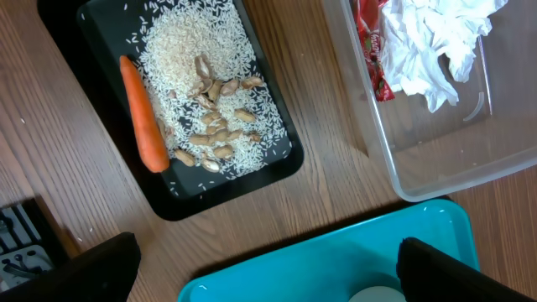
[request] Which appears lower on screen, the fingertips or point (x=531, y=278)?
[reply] Point (x=531, y=278)
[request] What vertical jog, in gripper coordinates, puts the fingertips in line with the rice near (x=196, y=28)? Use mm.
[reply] Up 63 mm
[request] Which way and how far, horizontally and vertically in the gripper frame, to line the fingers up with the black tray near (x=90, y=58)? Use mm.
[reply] Left 199 mm, then up 34 mm
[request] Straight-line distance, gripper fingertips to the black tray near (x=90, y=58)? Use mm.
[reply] 316 mm
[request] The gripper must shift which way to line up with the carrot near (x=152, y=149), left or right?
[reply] Left
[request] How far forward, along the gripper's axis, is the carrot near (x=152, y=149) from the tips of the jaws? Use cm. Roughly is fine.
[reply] 21 cm
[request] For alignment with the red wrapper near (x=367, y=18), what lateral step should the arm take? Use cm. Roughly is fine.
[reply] Right 10 cm
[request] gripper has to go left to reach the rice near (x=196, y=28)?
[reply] Yep
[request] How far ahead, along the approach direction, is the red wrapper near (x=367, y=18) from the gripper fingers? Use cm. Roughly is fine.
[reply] 23 cm
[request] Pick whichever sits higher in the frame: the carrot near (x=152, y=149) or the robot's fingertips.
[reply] The carrot near (x=152, y=149)
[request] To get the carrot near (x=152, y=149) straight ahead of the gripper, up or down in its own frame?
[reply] Down
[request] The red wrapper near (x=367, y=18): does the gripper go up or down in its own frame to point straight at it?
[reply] Up
